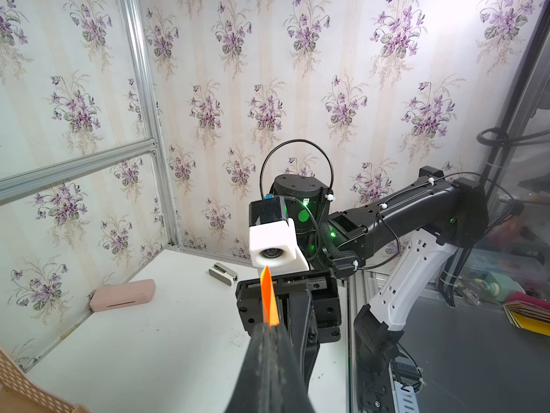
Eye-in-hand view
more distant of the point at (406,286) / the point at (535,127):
point at (535,127)
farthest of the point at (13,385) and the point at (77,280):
point at (77,280)
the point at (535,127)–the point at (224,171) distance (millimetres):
848
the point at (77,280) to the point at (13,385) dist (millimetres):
237
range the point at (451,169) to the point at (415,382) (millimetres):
510
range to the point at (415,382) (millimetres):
514
